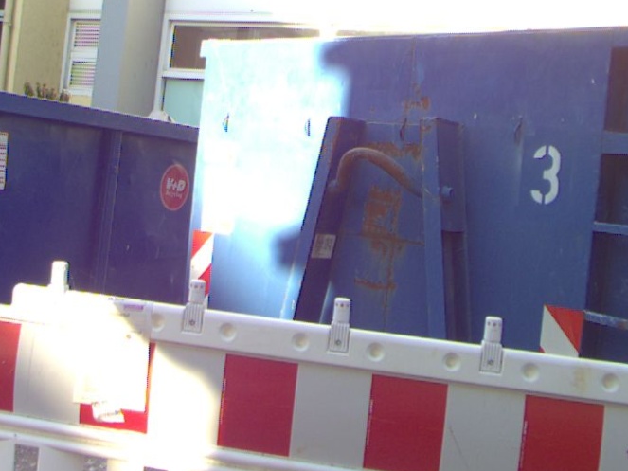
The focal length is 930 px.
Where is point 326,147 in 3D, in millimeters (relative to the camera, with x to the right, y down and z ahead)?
(46, -350, 3842)

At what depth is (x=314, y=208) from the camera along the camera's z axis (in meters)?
3.88

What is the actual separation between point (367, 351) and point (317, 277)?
1.18 feet

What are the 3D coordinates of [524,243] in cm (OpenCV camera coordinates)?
(76, 3, 350)

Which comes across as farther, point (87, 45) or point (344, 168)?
point (87, 45)

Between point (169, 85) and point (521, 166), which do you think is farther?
point (169, 85)

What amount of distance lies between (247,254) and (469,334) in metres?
1.18

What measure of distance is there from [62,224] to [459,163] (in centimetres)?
250

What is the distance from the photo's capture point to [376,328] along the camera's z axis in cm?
388

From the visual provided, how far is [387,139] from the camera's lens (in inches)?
152

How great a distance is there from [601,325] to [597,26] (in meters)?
7.25

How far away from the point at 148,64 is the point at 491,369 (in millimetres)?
9201

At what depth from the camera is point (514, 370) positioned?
351 centimetres

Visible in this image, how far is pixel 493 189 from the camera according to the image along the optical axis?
11.7 feet

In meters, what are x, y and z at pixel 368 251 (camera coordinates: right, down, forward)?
(0.22, 0.06, 3.91)

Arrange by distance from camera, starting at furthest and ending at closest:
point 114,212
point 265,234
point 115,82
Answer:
point 115,82 > point 114,212 > point 265,234

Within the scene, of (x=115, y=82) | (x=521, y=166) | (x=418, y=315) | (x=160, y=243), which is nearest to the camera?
(x=521, y=166)

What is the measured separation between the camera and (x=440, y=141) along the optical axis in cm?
356

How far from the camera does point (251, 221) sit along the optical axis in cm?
432

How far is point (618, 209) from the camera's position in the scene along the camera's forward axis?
345cm

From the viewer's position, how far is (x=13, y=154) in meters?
4.79

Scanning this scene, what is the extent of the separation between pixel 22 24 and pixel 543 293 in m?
10.1
